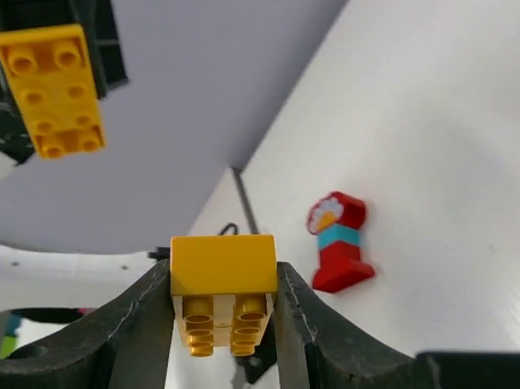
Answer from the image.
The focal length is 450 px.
Question: Can you tell how far the yellow lego located at [44, 61] is from the camera?
[A] 17.1cm [B] 7.8cm [C] 81.7cm [D] 37.4cm
Answer: [A]

Question: I'm about to grab the yellow lego located at [44, 61]. How wide is it?
[A] 32.6cm [B] 6.9cm [C] 3.2cm [D] 15.0cm
Answer: [C]

Question: Need to know how long the yellow lego located at [44, 61] is before moving on.
[A] 3.1cm [B] 5.7cm
Answer: [B]

